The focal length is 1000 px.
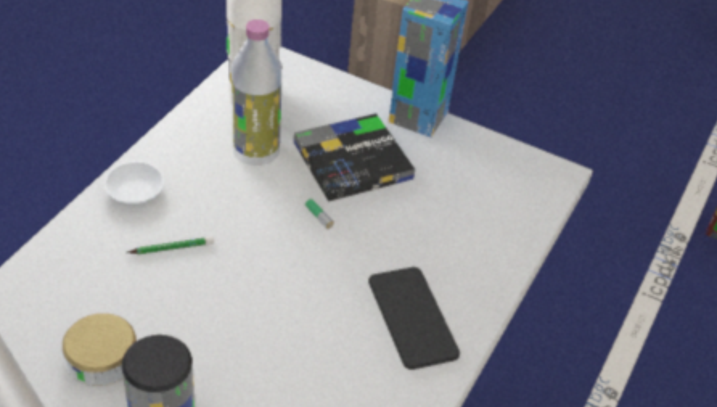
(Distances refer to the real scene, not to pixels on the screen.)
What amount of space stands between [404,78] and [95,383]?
612 mm

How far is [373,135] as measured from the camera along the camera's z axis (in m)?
1.444

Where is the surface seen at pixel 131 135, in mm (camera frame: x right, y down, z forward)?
(-580, -172, 2523)

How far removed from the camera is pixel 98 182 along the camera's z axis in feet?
4.472

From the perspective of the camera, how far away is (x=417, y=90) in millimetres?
1437

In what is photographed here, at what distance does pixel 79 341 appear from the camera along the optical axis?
1131 mm

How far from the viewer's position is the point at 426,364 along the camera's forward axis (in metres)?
1.185

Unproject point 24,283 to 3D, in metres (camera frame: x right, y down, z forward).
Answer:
(-0.416, 0.100, 1.228)

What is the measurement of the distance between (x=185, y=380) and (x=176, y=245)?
292 mm

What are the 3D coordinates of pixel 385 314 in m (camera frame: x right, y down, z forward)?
(0.032, 0.136, 1.232)

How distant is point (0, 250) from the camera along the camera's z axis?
222.1 cm

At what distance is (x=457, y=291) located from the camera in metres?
1.278

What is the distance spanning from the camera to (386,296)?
1252 mm

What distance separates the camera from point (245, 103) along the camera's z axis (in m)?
1.335
